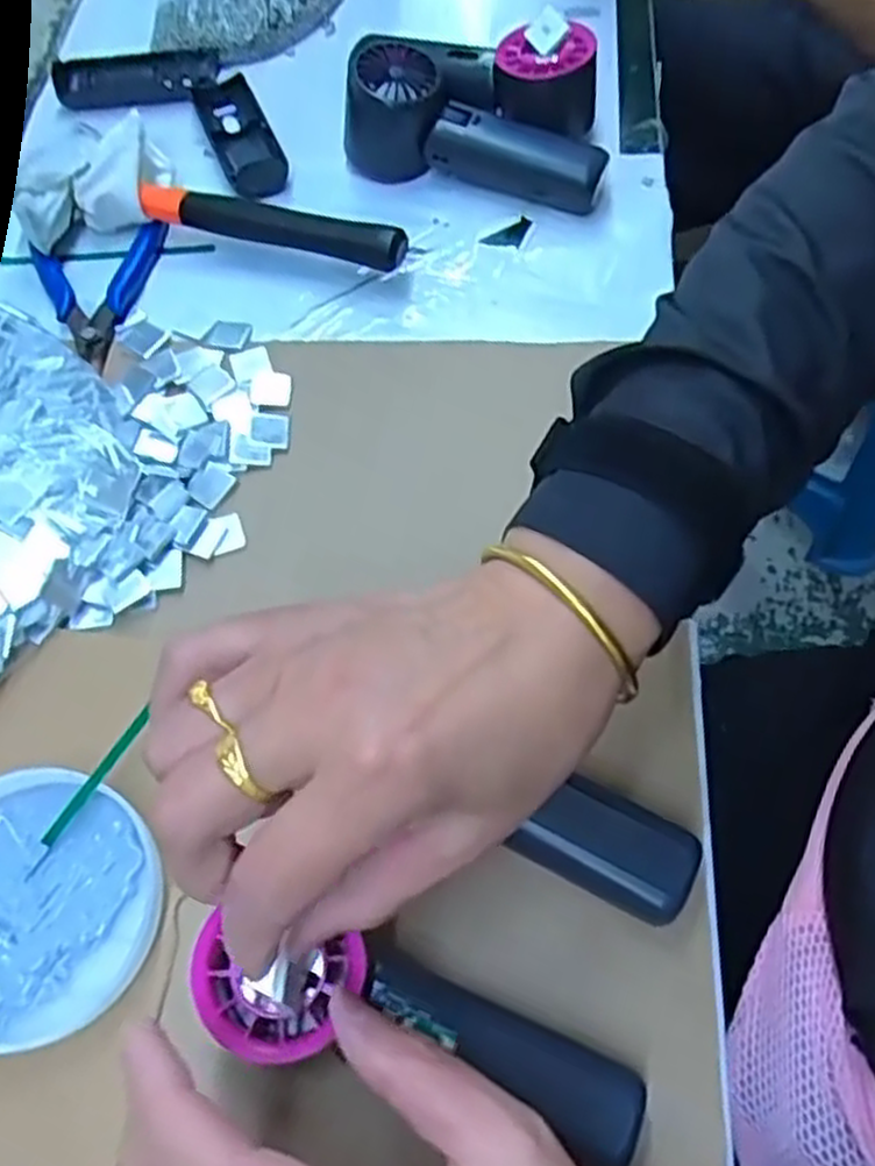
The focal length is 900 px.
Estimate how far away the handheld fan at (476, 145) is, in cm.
52.0
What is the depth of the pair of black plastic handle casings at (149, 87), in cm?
57.6
